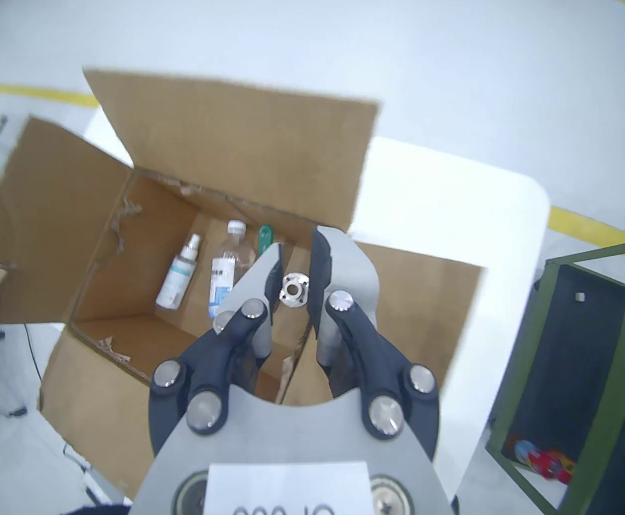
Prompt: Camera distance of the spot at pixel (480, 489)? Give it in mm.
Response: The spot at pixel (480, 489) sits about 824 mm away.

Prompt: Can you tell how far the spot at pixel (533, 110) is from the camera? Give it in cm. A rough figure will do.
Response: Its depth is about 98 cm.

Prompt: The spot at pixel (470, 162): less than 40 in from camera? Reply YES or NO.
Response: YES

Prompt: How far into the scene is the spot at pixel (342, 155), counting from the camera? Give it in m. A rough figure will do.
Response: 0.18 m, roughly.

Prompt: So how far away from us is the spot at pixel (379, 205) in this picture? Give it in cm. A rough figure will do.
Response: The camera is 41 cm from the spot at pixel (379, 205).

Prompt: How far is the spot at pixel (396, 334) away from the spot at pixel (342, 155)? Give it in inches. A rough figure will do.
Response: Around 6 in, point to point.

